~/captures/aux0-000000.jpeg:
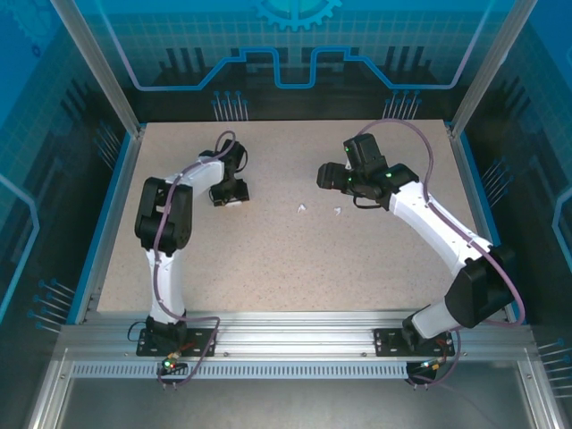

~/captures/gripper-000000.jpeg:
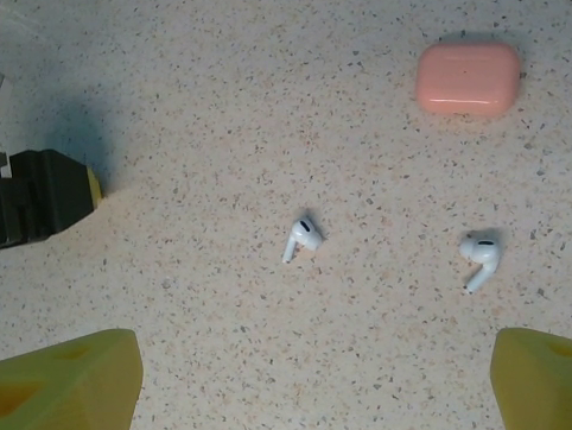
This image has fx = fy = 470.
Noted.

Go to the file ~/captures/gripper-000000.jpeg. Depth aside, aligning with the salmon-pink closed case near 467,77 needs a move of 9.2cm to the right and 0.5cm up.
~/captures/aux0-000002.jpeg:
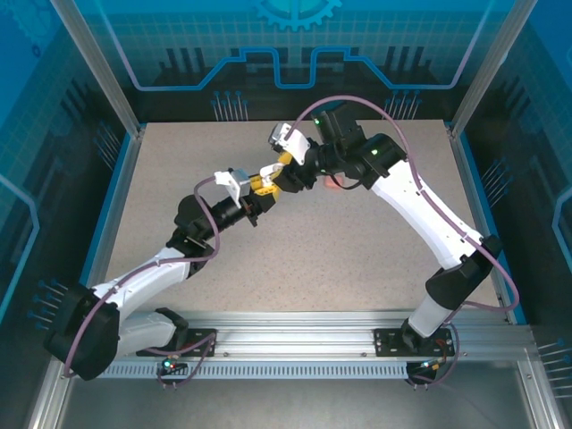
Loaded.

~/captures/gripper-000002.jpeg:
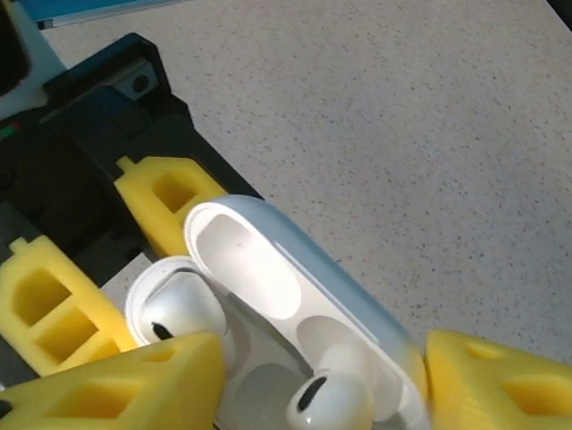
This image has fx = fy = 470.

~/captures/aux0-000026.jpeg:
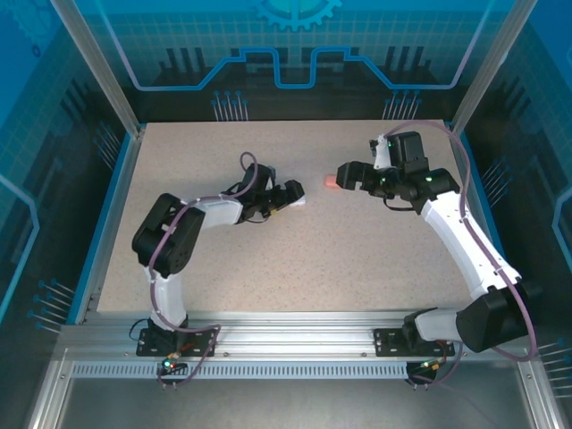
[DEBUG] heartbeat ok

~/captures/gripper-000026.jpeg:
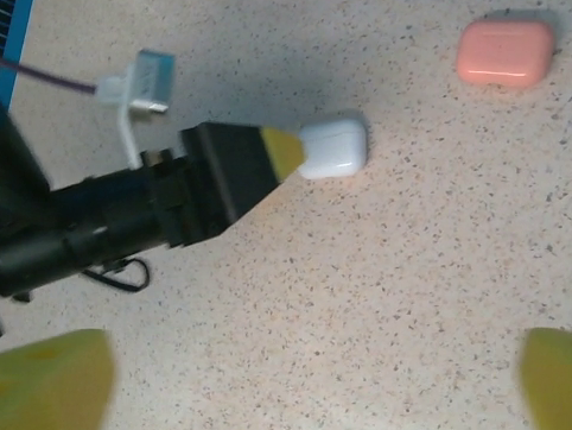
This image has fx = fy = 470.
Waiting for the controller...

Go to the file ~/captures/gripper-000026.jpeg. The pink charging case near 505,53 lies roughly 26.9cm from the fingertips.
